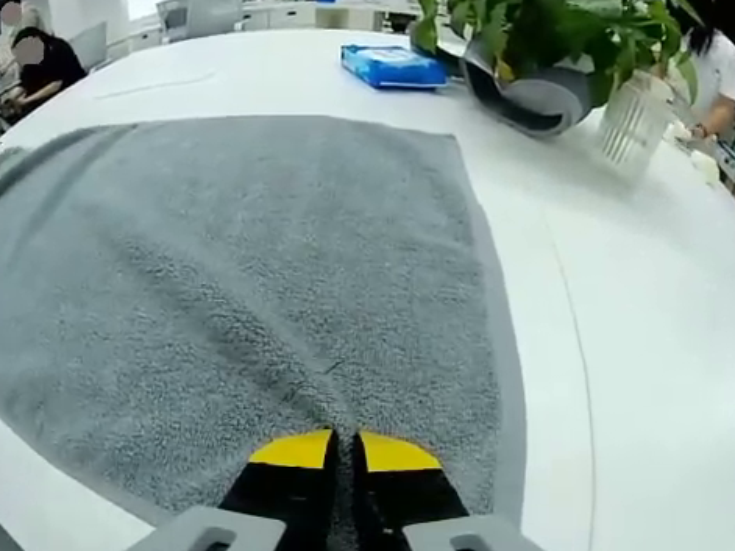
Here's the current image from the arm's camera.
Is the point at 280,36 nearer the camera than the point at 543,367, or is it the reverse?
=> The point at 543,367.
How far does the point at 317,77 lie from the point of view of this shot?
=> 0.411 m.
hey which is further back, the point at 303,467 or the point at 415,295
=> The point at 415,295.
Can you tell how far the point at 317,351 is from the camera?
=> 0.131 m.
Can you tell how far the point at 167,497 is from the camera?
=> 0.085 m.
